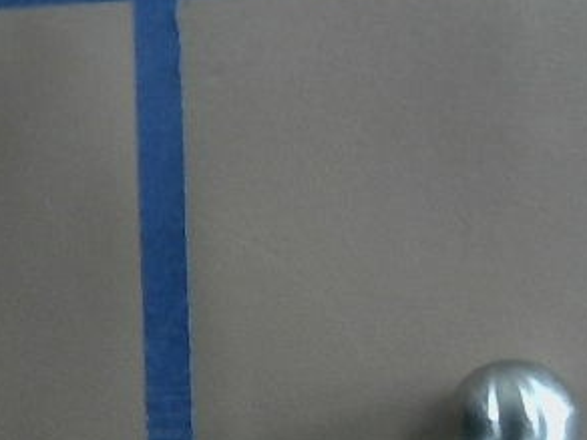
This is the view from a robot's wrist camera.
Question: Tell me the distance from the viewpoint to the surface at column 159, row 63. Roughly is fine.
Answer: About 0.19 meters

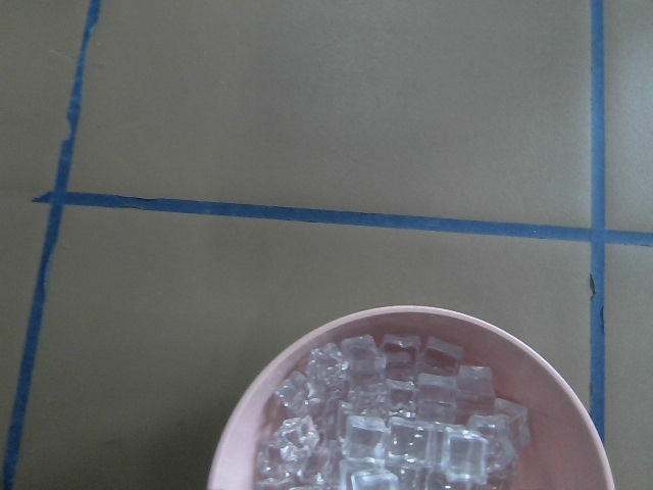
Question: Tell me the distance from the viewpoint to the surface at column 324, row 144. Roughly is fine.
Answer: About 0.36 meters

